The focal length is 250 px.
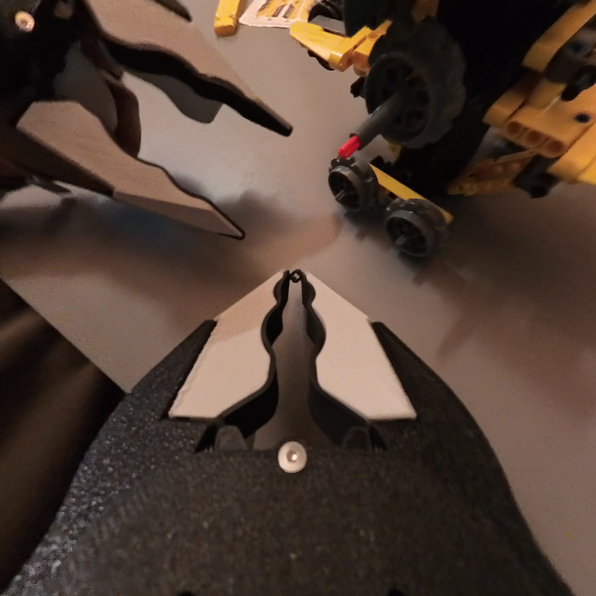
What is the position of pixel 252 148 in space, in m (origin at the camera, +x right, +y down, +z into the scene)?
(-0.040, -0.129, 0.216)

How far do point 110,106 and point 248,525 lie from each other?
209 mm

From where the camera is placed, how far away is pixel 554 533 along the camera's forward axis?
0.375 feet

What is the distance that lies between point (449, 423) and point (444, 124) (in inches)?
3.87

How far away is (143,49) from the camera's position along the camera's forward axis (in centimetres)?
11.7

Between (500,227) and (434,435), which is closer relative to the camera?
(434,435)

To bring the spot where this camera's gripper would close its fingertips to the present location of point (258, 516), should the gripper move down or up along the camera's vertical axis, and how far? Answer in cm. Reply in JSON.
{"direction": "down", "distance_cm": 5.3}

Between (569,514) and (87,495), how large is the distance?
18.9 centimetres

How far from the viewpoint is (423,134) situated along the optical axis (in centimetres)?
9.4

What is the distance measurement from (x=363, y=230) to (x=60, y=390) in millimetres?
237

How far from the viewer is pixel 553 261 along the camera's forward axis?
14.7 centimetres

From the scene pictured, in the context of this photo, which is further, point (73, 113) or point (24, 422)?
point (24, 422)

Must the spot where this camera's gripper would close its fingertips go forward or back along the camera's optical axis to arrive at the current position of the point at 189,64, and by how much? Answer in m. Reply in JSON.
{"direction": "back", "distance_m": 0.030}

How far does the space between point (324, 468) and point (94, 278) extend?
239mm

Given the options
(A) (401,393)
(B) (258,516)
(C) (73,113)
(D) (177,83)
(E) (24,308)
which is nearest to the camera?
(B) (258,516)

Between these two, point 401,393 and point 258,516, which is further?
point 401,393

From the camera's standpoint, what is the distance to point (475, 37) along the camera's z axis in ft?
0.28

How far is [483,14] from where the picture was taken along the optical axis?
0.08m

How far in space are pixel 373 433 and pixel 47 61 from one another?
19.5 centimetres

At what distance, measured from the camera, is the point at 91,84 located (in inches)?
5.27

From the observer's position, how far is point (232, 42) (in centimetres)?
26.4

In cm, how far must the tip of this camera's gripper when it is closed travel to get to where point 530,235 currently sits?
14.4

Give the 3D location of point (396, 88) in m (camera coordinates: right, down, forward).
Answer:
(0.036, -0.076, 0.090)

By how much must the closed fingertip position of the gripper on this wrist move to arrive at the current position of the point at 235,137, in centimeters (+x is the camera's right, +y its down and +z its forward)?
(-5.6, -12.9, 7.1)

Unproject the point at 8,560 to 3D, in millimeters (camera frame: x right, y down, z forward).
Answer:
(-146, 132, 126)

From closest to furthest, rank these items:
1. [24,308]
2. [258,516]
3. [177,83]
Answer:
[258,516] → [177,83] → [24,308]

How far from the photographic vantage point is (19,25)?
0.327 feet
